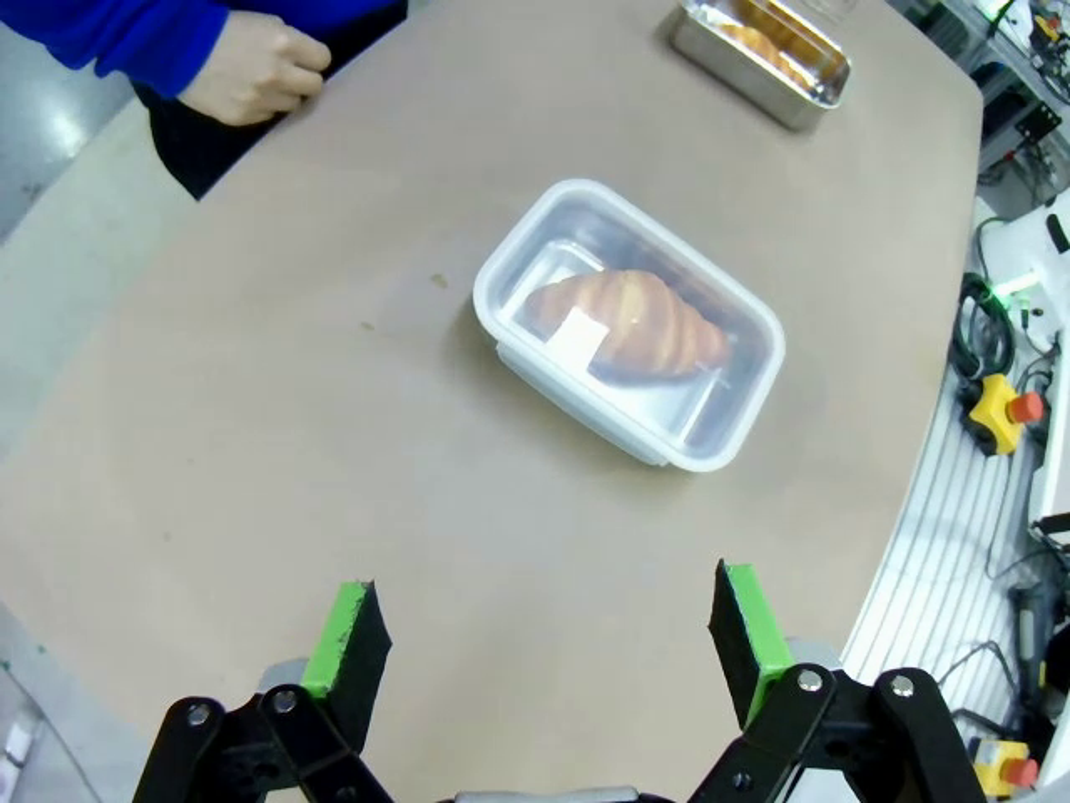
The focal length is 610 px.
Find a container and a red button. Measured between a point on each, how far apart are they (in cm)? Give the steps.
Container: at (619, 322), depth ≈ 38.5 cm
Red button: at (1027, 409), depth ≈ 57.6 cm
Offset across the image ≈ 55.7 cm
Depth offset = 57.6 − 38.5 = 19.1 cm
Total distance = √(offset across the image² + depth offset²) = √(55.7² + 19.1²) = 58.9 cm
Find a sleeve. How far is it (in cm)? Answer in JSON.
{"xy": [154, 40], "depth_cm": 29.9}
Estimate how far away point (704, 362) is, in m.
0.413
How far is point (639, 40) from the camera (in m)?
0.510
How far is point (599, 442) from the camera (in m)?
0.406
